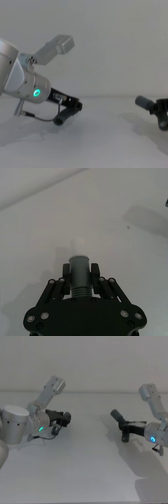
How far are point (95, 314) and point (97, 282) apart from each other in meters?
0.055

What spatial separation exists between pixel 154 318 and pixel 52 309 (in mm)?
137

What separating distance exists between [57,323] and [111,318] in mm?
37

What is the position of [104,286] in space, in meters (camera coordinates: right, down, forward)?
(0.021, 0.035, 0.143)

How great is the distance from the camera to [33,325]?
3.60 inches

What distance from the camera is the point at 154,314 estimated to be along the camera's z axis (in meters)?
0.175

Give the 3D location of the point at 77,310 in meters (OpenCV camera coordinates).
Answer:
(-0.005, 0.043, 0.101)

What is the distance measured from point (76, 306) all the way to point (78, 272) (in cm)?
5.7

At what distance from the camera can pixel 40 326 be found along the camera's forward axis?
93 mm

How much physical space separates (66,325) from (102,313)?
0.089ft

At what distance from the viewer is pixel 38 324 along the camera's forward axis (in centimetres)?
9.4

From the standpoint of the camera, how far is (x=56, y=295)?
4.95 inches

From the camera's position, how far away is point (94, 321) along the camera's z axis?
3.69 inches

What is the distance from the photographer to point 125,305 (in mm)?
107

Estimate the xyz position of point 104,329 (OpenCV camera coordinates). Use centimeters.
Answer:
(1.4, 5.1, 9.0)

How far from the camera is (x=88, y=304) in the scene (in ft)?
0.351

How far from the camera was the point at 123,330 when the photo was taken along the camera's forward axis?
0.296 ft
